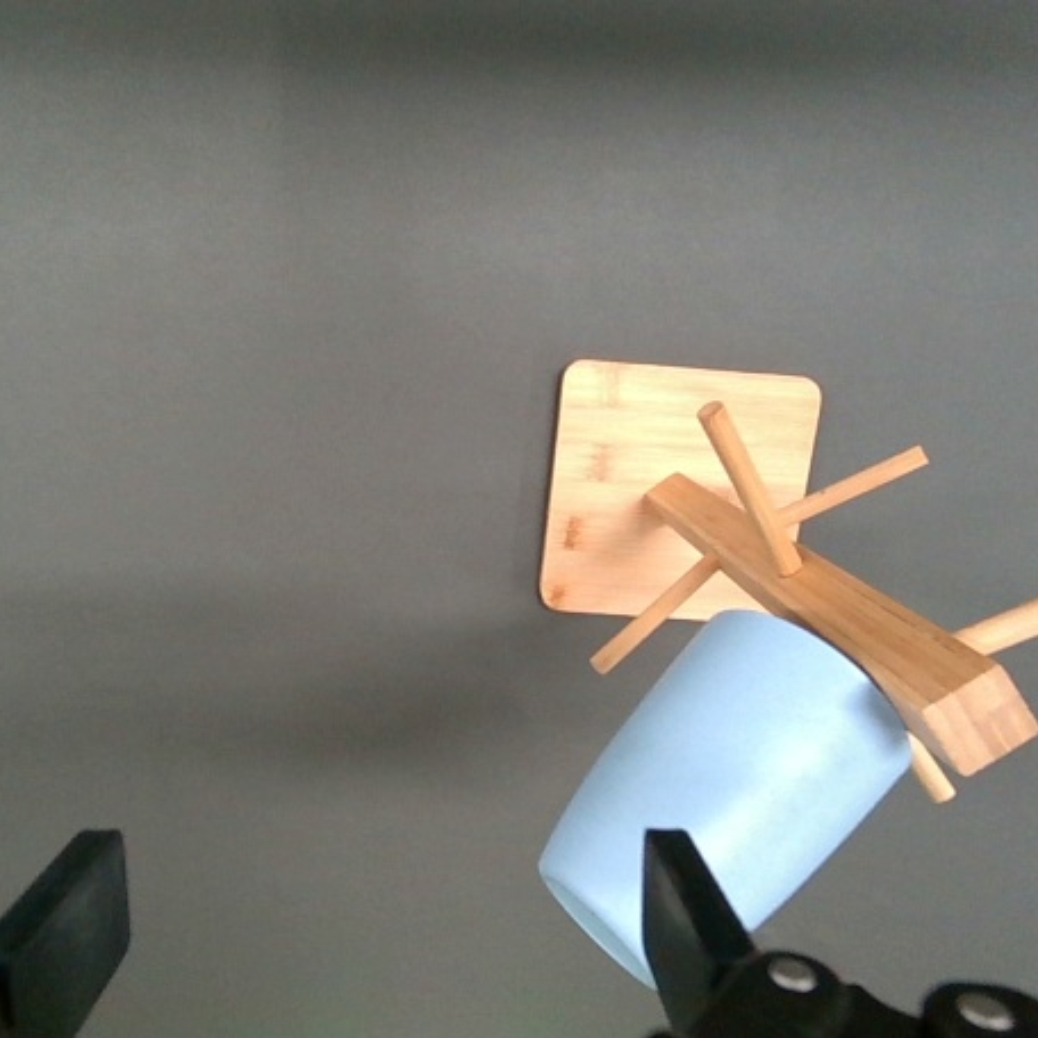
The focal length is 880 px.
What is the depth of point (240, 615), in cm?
58.8
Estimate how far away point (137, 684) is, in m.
0.599
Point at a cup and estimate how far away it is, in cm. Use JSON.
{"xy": [765, 745], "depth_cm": 25.9}
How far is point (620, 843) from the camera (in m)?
0.261
